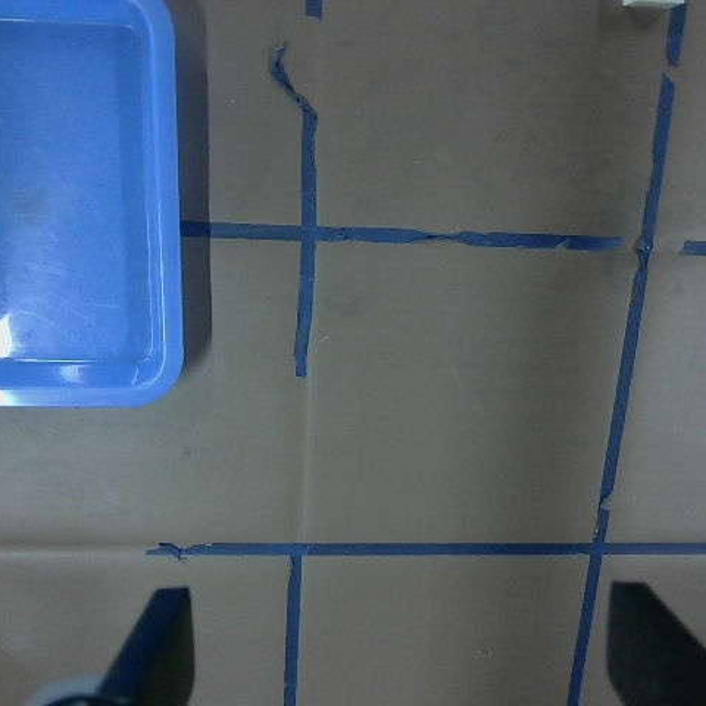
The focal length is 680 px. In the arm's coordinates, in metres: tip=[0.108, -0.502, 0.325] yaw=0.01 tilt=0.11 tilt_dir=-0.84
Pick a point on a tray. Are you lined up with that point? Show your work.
Tray: pixel (21, 177)
Spot straight below the gripper: (329, 346)
Gap right in the picture ≈ -0.196 m
Gap up in the picture ≈ 0.121 m
Picture right, in the arm's axes = (cos(yaw), sin(yaw)) = (cos(0.01), sin(0.01)) = (1.000, 0.010)
Picture up, in the arm's axes = (-sin(yaw), cos(yaw)) = (-0.010, 1.000)
Move = gap right * picture right + gap up * picture up = -0.196 * (1.000, 0.010) + 0.121 * (-0.010, 1.000) = (-0.197, 0.119) m
Goal = tip + move = (0.108, -0.502) + (-0.197, 0.119) = (-0.089, -0.383) m
Distance to move = sqrt((-0.197)^2 + 0.119^2) = 0.230 m
Lined up (within 0.02 m)? 0.230 >= 0.02, so no
